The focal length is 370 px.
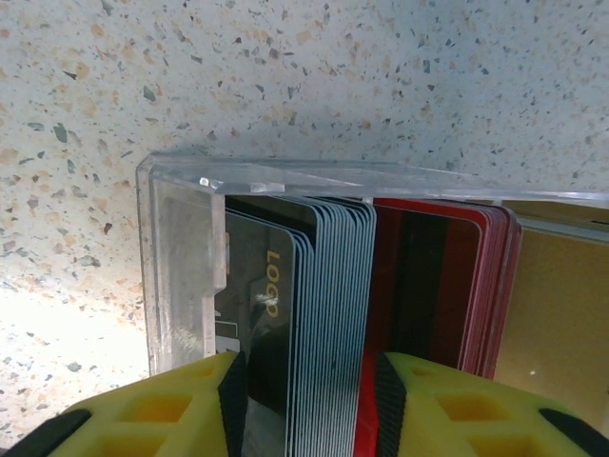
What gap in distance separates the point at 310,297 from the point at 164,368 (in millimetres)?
79

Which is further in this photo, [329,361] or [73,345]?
[73,345]

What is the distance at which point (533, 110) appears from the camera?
16.2 centimetres

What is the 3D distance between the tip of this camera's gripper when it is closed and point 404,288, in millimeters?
32

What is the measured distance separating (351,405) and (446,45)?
129 mm

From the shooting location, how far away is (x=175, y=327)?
125 millimetres

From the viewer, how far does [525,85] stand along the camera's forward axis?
157 millimetres

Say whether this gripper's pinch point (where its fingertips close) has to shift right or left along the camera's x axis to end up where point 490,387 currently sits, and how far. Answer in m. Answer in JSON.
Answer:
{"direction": "right", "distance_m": 0.034}

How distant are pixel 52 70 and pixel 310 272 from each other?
0.090 m

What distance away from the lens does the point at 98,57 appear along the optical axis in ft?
0.336

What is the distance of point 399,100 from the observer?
13.8cm

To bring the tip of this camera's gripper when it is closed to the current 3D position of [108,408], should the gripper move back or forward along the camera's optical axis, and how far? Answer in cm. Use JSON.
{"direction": "back", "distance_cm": 2.8}

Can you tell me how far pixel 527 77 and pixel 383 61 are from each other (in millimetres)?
71

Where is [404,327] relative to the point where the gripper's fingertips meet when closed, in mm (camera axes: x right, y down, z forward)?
(25, -9, 6)

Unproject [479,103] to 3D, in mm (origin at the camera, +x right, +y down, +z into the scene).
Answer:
(71, -53, 151)

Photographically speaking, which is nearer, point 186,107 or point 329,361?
point 329,361

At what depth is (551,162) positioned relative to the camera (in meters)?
0.173

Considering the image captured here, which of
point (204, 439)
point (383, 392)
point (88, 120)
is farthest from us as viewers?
point (88, 120)

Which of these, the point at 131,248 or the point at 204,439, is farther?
the point at 131,248

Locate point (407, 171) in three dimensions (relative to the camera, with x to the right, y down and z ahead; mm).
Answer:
(38, -23, 140)

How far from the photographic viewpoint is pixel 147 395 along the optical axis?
0.070 meters

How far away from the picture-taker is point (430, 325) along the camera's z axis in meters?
0.096

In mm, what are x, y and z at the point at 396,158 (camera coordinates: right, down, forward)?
(35, -28, 144)

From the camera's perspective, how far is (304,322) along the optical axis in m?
0.079

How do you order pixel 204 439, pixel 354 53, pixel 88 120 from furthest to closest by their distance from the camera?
pixel 354 53
pixel 88 120
pixel 204 439

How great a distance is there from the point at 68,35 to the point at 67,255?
62mm
